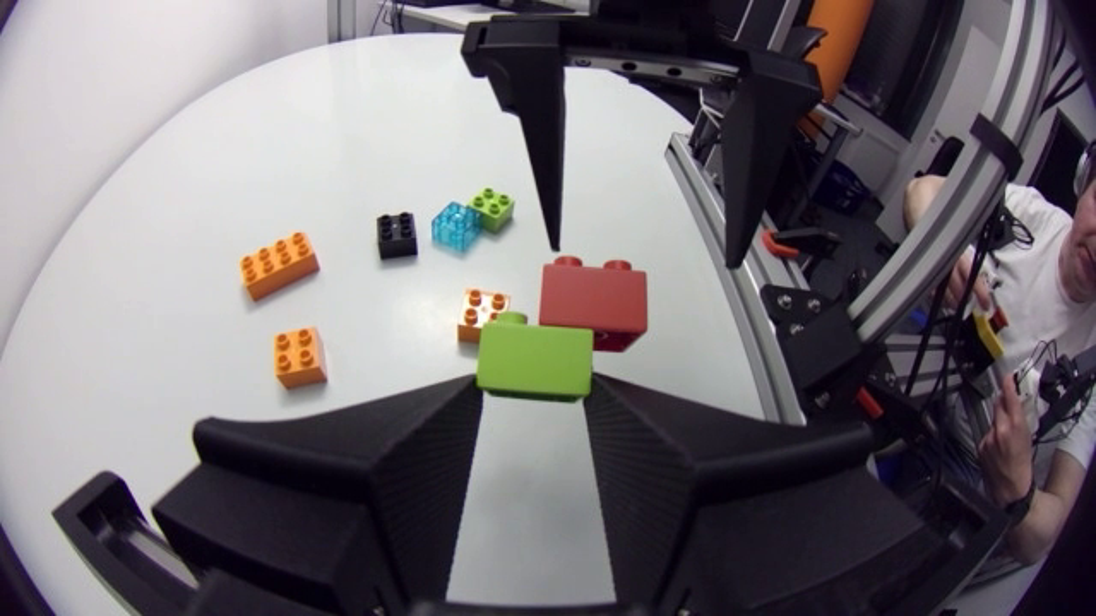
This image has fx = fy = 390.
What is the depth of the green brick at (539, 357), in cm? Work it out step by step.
Actual size ≈ 3.2 cm
Edge pixels: (480, 351), (591, 363)
Size in pixels = √((591 - 480)² + (363 - 351)²) = 112 px
Depth = focal length × actual size / size in pixels = 390 × 3.2 / 112 = 11.1 cm
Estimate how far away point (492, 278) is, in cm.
30.2
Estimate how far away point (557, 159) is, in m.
0.13
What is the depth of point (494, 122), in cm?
48.4
